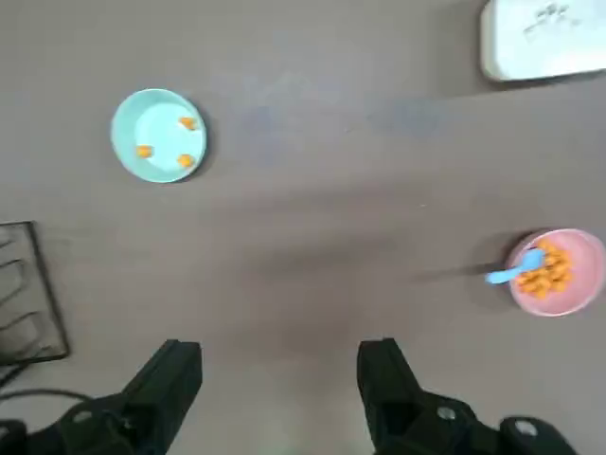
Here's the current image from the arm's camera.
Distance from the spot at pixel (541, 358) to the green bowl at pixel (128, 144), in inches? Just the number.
29.2
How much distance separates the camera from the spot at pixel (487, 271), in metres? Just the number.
0.583
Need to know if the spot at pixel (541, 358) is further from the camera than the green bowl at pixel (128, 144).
yes
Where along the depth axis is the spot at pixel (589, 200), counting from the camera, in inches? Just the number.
22.0
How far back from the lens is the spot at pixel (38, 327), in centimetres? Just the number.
58.4
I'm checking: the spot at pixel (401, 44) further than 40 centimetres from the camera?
yes
